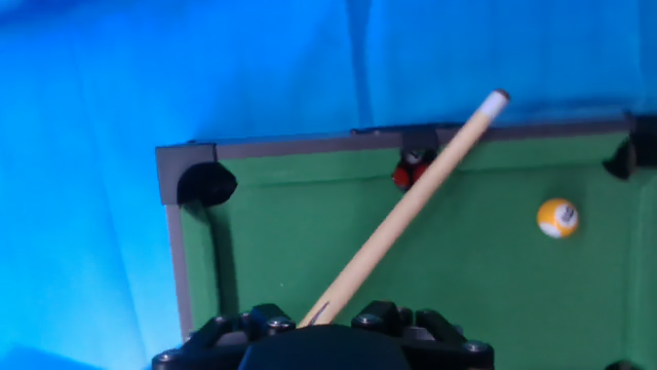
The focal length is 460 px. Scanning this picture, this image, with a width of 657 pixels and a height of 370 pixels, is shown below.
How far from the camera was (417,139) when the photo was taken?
0.991ft

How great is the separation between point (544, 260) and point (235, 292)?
224mm

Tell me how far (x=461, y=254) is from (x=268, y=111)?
0.601 ft

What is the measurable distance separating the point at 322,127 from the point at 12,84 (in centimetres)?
24.6

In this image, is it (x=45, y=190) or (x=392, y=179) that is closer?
(x=392, y=179)

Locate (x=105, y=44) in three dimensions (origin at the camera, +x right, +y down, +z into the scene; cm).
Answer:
(-17.6, -10.5, 36.2)

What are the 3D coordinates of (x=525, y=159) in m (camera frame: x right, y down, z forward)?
(0.127, -0.014, 0.307)

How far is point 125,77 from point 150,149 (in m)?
0.059

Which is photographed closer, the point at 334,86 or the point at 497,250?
the point at 497,250

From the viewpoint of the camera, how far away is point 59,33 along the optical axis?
0.360m

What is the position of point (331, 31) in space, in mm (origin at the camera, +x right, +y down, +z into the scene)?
(0, -116, 360)

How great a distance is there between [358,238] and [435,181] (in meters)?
0.074

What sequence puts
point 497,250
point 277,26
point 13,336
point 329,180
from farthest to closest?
1. point 13,336
2. point 277,26
3. point 497,250
4. point 329,180

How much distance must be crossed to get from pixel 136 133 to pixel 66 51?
0.080 meters

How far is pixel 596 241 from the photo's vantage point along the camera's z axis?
33.0 centimetres

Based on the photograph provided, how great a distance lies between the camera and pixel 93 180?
37.8 cm

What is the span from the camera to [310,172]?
0.307m

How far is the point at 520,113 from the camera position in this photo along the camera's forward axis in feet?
1.213

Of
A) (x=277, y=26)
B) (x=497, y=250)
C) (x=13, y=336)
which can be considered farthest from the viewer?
(x=13, y=336)

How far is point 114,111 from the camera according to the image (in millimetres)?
370

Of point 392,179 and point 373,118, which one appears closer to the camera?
point 392,179

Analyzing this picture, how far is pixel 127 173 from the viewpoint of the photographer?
0.377m

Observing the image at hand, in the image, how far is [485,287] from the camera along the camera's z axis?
337mm
